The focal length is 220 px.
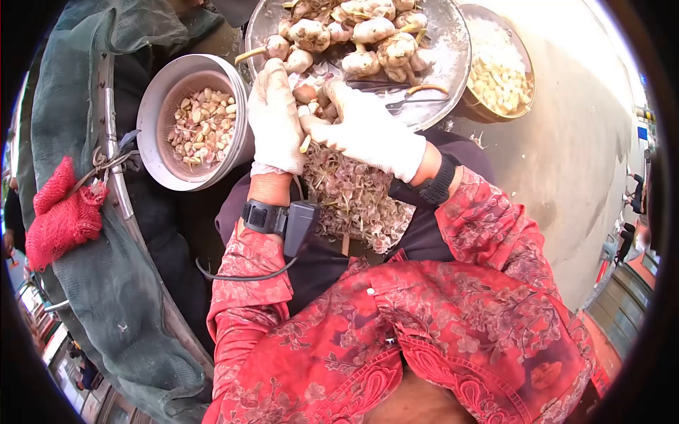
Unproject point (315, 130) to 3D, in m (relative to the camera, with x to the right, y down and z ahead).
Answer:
(-0.020, -0.076, 0.224)

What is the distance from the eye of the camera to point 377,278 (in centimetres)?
28.3

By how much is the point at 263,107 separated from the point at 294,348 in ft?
0.881

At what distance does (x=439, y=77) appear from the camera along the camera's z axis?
0.310m

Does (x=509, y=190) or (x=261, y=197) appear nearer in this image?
(x=261, y=197)

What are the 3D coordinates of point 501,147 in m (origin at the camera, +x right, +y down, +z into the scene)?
(0.749, -0.243, 0.733)

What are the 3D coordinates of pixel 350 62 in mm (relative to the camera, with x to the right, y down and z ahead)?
(27, -222, 294)

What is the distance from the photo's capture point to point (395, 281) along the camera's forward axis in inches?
10.63

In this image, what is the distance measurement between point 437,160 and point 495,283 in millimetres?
153

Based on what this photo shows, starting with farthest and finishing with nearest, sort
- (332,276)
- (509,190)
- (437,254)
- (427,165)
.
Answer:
(509,190), (332,276), (437,254), (427,165)

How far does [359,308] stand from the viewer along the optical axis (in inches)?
9.65

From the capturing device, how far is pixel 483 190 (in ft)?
0.675

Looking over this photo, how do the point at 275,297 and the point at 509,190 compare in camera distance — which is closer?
the point at 275,297

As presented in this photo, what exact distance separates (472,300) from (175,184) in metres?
0.576

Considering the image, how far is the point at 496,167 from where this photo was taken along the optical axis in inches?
29.96

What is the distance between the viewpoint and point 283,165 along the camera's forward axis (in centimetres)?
23.3

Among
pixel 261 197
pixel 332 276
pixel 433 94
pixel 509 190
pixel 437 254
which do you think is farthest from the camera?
pixel 509 190

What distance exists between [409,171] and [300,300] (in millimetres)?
300

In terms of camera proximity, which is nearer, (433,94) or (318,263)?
(433,94)

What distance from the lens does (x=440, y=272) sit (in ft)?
0.846

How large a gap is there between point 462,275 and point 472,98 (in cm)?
35.0

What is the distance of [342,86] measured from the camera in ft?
0.706

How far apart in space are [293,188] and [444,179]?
51.9 centimetres
